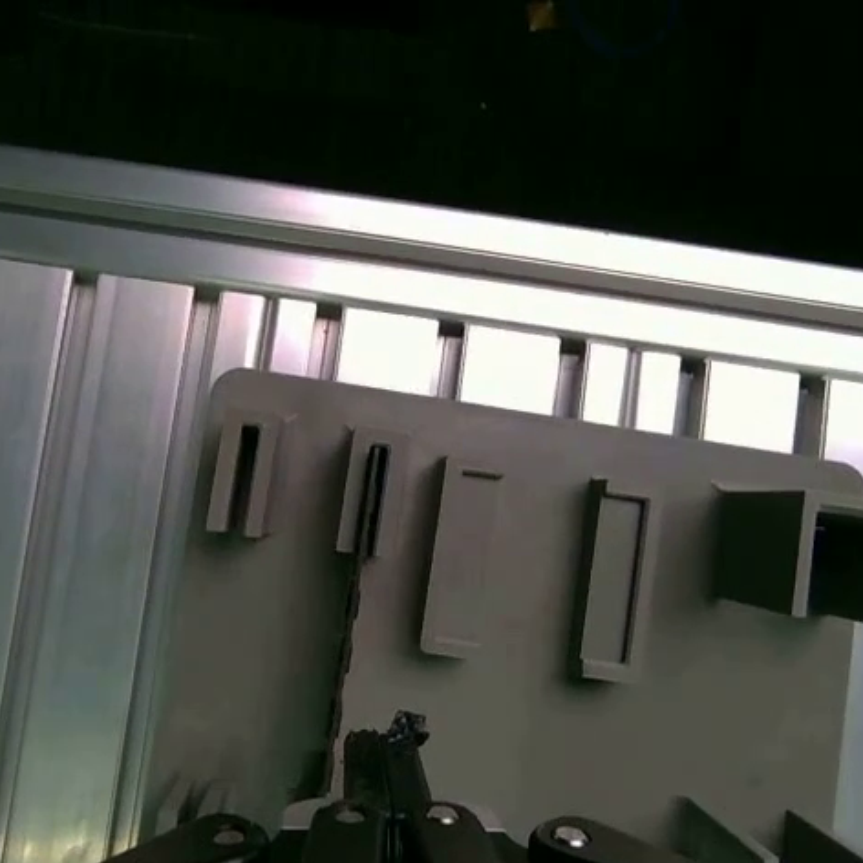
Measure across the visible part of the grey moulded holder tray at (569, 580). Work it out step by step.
Physical size ≈ 21.0 cm
Opposite edges: (174, 595), (846, 690)
Size in pixels = sqrt((846 - 174)^2 + (690 - 595)^2) = 679 px
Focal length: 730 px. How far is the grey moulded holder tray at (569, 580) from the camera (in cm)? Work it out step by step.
Depth = focal length * physical size / size in pixels = 730 * 21.0 / 679 = 22.6 cm
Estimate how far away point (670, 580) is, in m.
0.22
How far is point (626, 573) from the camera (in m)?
0.21
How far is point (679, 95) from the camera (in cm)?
103.3
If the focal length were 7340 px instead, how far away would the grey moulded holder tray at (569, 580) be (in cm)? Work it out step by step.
Depth = focal length * physical size / size in pixels = 7340 * 21.0 / 679 = 227.0 cm
